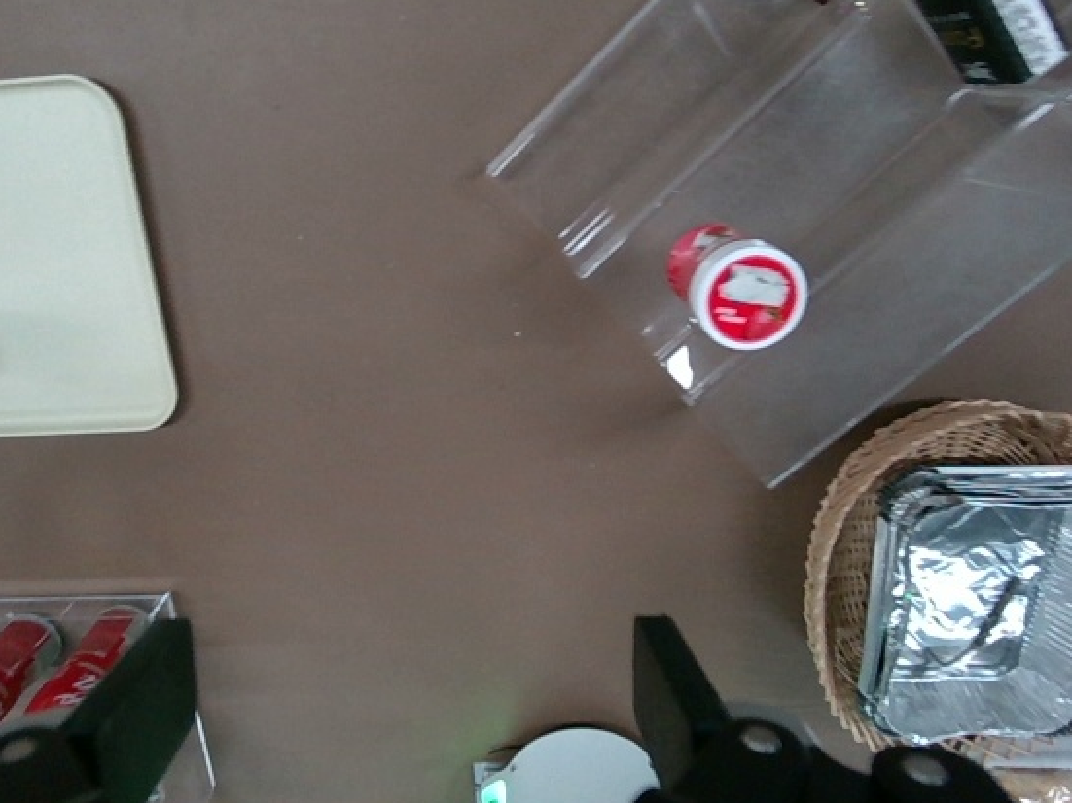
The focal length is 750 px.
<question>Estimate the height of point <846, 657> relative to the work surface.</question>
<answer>4.9 centimetres</answer>
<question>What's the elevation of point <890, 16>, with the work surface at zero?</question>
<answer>2.3 centimetres</answer>
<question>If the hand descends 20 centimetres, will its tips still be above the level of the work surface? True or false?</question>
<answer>true</answer>
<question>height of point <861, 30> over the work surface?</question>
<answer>1.6 centimetres</answer>
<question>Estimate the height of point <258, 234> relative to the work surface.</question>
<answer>0.0 centimetres</answer>
